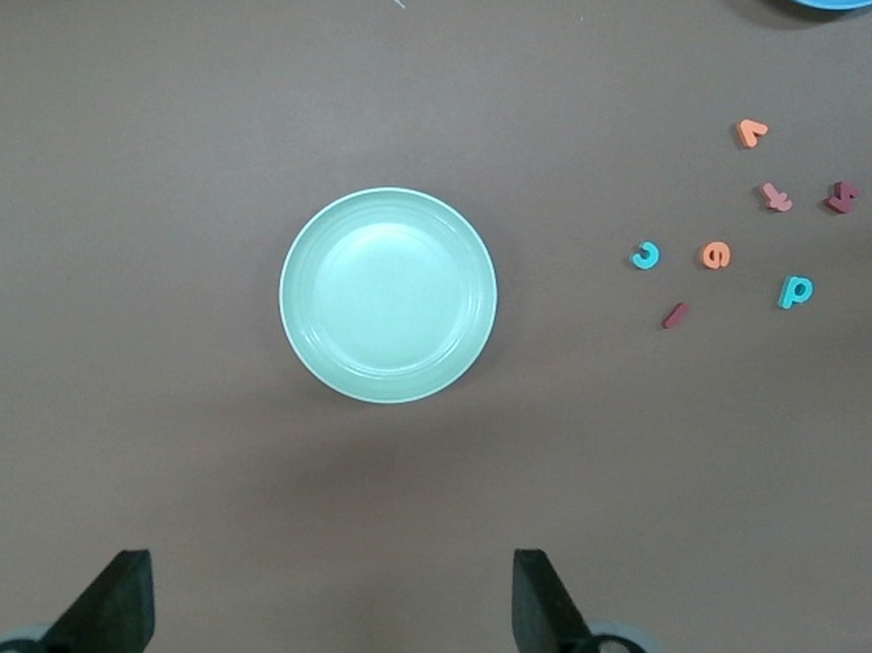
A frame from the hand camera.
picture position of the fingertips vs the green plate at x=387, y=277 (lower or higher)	Lower
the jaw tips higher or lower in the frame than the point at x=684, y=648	Higher
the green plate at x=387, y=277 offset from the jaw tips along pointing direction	0.417 meters
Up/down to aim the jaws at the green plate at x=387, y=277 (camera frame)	Up
